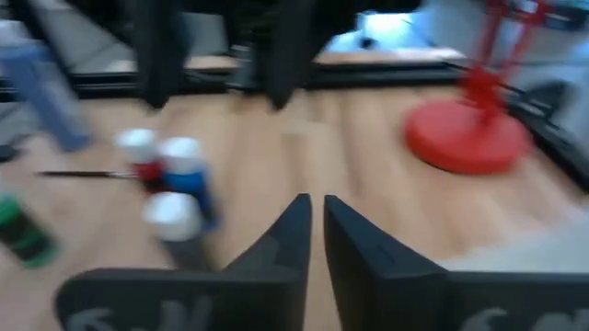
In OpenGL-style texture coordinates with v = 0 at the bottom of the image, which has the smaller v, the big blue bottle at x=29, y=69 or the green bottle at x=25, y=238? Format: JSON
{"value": "the green bottle"}
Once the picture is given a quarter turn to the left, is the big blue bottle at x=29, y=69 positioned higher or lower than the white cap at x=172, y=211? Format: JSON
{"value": "lower"}
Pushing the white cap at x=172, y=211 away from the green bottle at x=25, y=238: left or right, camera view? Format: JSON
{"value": "right"}
